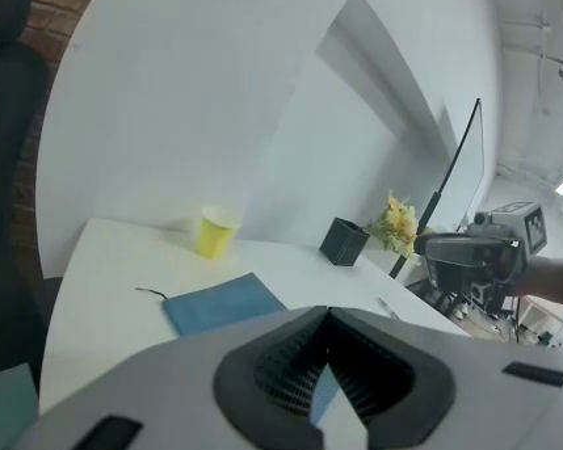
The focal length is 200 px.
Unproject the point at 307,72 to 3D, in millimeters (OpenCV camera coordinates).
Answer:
(62, -474, 516)

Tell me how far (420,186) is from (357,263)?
41.17 inches

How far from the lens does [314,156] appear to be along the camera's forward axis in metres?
0.691

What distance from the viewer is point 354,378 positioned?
0.262ft

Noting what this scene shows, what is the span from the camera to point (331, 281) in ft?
1.521

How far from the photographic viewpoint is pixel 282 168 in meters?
0.661

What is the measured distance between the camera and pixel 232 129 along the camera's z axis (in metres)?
0.358

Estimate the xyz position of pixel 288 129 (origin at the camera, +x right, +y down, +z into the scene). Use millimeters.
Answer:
(13, -306, 595)

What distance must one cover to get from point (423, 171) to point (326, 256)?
44.51 inches

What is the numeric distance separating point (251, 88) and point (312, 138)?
365 mm

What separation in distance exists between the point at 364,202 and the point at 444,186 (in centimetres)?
41.7

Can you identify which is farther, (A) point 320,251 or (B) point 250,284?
(A) point 320,251

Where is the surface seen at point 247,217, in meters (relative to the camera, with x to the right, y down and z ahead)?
(-0.118, -0.027, 0.690)

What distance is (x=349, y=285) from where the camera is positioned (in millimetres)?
473

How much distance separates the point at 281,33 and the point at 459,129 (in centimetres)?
136.9

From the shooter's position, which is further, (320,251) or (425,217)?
(425,217)

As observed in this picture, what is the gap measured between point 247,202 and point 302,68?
313 mm

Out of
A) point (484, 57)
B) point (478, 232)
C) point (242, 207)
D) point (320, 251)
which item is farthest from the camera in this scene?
point (484, 57)

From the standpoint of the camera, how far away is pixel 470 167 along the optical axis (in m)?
0.892

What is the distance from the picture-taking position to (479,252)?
0.154m

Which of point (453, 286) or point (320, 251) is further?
point (320, 251)

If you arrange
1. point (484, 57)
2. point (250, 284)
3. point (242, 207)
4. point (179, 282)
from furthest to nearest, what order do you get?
point (484, 57), point (242, 207), point (250, 284), point (179, 282)

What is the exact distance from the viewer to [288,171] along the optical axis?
0.674 metres
